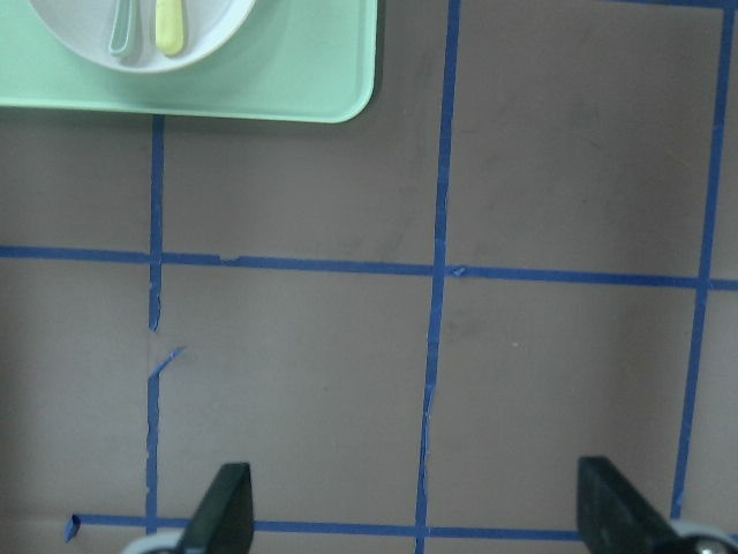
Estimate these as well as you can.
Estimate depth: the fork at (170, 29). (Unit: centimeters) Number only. 42.9
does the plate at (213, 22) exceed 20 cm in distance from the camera yes
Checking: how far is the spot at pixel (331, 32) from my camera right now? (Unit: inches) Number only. 17.3
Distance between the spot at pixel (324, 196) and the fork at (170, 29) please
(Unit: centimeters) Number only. 18.0
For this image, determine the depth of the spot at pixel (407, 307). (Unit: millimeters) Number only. 468
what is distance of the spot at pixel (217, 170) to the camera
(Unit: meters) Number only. 0.449
